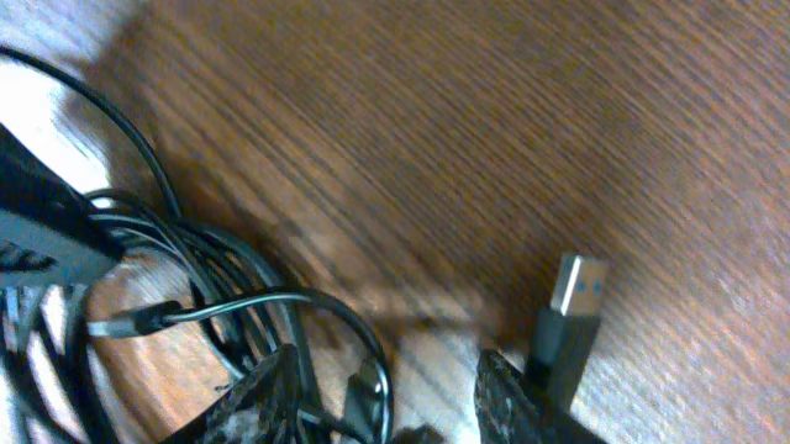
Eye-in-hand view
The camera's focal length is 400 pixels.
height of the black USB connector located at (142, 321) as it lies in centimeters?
I'd say 1.5 cm.

